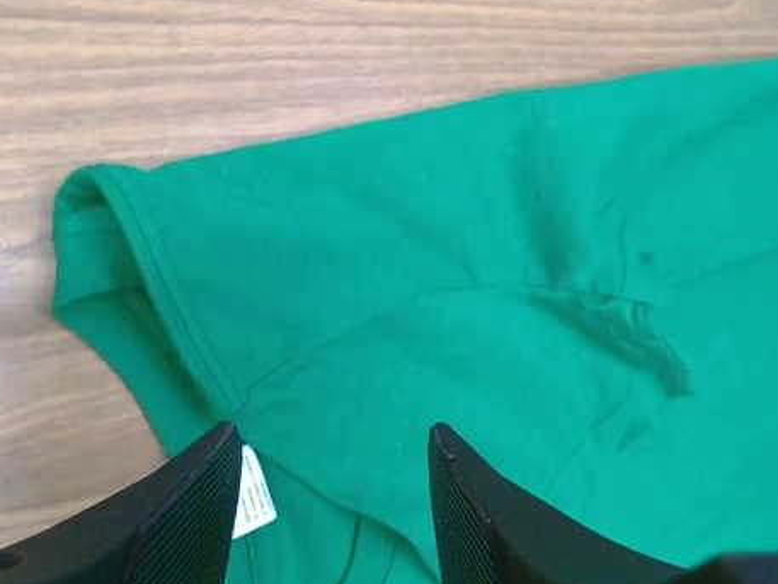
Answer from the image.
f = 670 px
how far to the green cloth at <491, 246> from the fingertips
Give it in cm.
Roughly 17.0 cm.
